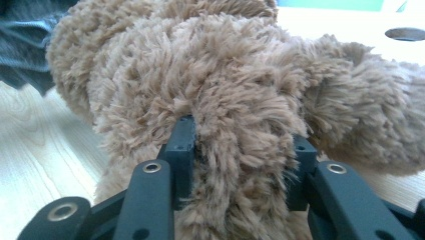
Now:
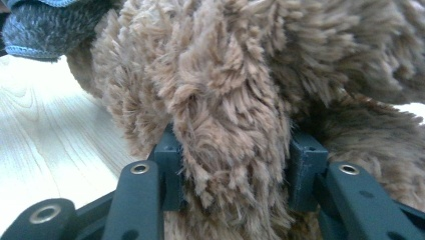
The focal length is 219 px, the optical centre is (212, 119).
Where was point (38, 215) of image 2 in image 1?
on the gripper
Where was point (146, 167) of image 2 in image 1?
on the gripper
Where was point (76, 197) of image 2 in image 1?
hidden
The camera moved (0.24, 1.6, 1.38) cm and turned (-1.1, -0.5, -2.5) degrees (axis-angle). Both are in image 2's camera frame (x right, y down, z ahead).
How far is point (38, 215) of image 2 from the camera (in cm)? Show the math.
Match in image 1: it moves with the camera, so can't triangulate
Depth ≈ 5.4 cm
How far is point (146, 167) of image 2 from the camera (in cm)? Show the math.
Match in image 1: it moves with the camera, so can't triangulate
Depth ≈ 6.9 cm
